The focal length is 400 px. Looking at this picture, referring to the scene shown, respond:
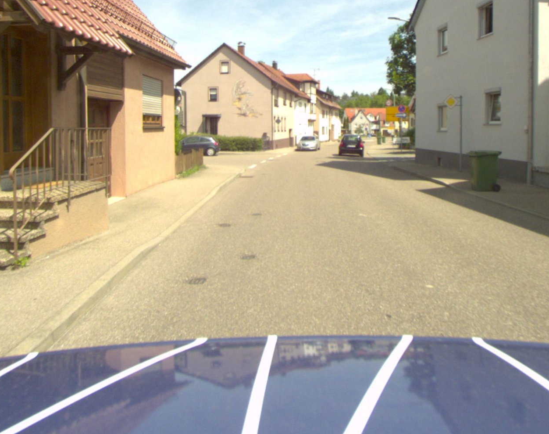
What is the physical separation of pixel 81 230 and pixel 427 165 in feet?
51.8

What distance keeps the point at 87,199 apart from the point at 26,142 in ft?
4.91

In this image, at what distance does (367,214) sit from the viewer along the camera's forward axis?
8.45 m

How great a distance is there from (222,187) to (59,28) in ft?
24.1

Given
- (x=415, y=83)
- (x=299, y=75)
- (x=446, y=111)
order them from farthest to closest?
(x=299, y=75), (x=415, y=83), (x=446, y=111)

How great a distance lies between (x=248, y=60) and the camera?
110 feet

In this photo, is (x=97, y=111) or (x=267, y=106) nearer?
(x=97, y=111)

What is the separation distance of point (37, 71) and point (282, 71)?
53997mm

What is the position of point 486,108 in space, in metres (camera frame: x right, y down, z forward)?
(7.17, -3.65, 13.06)

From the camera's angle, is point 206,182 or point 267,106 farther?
point 267,106

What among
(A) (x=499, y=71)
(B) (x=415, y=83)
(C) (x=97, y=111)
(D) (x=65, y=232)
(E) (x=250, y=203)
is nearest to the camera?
(D) (x=65, y=232)

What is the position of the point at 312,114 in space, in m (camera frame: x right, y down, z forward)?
(5.38, -14.68, 55.35)

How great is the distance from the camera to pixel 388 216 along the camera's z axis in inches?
327

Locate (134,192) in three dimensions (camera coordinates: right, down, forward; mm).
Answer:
(-3343, -614, 9562)

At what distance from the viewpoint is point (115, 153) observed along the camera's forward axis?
8843 mm

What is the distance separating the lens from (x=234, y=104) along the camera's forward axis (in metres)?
35.0

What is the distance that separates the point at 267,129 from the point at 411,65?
1541 centimetres

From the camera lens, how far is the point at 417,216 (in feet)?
27.5

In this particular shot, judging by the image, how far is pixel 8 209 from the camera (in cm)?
438

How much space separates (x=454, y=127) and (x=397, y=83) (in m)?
6.81

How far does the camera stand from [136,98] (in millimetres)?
9185

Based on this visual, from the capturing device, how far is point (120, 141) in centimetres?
873

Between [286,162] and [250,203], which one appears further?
[286,162]
